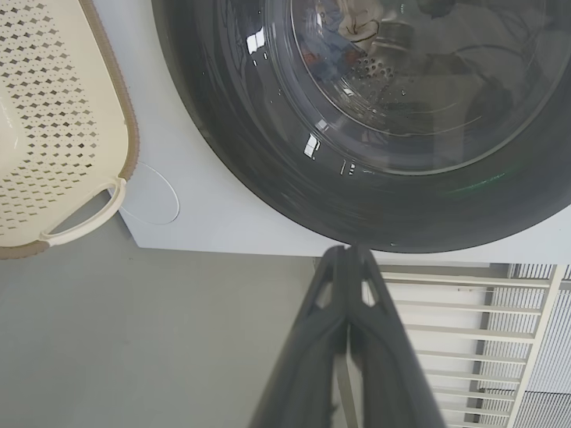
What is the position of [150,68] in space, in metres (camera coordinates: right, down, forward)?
(-0.146, -0.160, 0.439)

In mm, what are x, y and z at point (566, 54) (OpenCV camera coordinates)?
(260, -148, 301)

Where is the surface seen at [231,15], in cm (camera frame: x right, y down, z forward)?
(-5.0, -18.2, 34.9)

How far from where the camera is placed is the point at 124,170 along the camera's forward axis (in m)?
0.459

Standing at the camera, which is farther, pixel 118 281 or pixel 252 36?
pixel 118 281

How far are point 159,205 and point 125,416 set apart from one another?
0.345m

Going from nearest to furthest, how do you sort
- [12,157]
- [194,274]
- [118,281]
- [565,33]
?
1. [565,33]
2. [12,157]
3. [118,281]
4. [194,274]

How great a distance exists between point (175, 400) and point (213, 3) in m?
0.705

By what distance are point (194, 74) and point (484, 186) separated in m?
0.318

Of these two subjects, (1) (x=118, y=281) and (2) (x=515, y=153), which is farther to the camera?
(1) (x=118, y=281)

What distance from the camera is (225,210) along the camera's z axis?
0.536 m

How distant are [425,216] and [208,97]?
10.23 inches

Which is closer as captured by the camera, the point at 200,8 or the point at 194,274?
the point at 200,8

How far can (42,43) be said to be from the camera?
16.95 inches

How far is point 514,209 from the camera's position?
36.5 centimetres

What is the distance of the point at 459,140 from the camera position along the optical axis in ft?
1.300

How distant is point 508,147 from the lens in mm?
358

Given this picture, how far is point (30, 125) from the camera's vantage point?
1.572 feet

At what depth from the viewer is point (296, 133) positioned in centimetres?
41.6

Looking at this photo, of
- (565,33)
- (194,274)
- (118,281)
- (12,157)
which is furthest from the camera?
(194,274)

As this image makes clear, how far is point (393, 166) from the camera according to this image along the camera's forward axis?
42.6 cm

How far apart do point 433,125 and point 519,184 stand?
0.115 meters

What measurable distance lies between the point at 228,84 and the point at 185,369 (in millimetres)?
617
